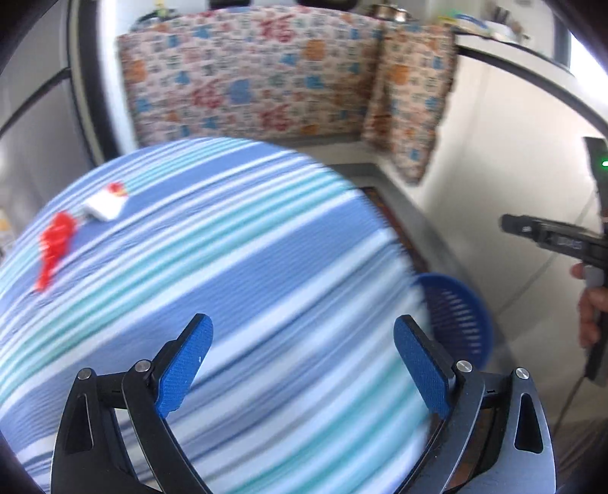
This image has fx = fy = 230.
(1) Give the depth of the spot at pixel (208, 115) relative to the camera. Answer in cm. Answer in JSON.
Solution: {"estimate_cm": 68.7}
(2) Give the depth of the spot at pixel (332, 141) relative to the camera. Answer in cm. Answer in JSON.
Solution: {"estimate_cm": 92.1}
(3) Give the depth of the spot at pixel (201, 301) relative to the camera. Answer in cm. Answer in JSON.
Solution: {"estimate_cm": 17.1}
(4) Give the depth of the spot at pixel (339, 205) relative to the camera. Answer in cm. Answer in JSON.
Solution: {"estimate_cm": 26.4}
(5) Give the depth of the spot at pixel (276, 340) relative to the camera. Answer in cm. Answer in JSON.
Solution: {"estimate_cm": 15.6}
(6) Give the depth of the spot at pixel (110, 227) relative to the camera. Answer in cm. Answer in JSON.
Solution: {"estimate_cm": 22.2}
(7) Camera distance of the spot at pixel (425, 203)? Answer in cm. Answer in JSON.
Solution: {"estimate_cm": 78.4}
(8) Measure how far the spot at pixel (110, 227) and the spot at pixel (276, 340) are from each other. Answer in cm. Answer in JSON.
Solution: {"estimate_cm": 25.4}
